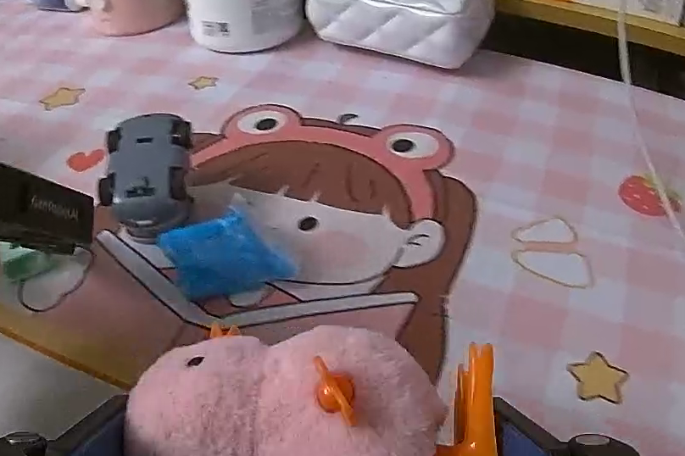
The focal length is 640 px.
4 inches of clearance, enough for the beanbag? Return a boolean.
true
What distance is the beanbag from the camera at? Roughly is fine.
11 inches
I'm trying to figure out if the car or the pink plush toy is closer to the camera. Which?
the pink plush toy
